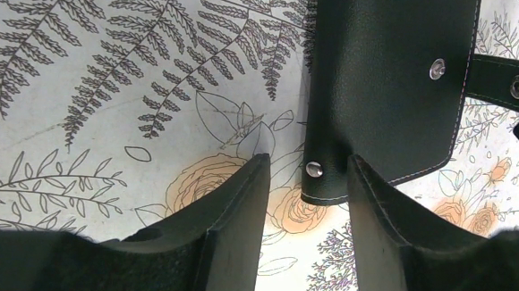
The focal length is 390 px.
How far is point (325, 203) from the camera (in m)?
0.158
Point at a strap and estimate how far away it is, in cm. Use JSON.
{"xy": [506, 80], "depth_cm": 15.8}
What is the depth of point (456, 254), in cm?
4.1
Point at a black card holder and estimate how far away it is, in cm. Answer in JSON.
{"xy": [397, 70], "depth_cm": 14.9}
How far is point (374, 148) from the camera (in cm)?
15.8
